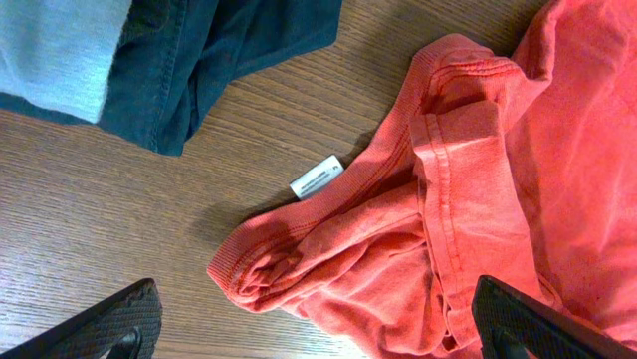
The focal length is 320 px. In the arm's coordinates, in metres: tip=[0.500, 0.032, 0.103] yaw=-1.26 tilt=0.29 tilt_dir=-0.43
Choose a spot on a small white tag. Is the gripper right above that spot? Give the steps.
Small white tag: pixel (318, 179)
Where the gripper would land: (284, 192)
Gap right in the picture ≈ 0.021 m
Gap up in the picture ≈ 0.008 m
Picture right, in the arm's axes = (cos(yaw), sin(yaw)) = (cos(-1.26), sin(-1.26)) = (0.306, -0.952)
Picture up, in the arm's axes = (-sin(yaw), cos(yaw)) = (0.952, 0.306)
Move = gap right · picture right + gap up · picture up = 0.021 · (0.306, -0.952) + 0.008 · (0.952, 0.306) = (0.014, -0.018) m
New position = tip + move = (0.500, 0.032) + (0.014, -0.018) = (0.514, 0.014) m
Distance to move = √(0.014² + (-0.018)²) = 0.023 m
Lined up (within 0.02 m)? 0.023 ≥ 0.02, so no
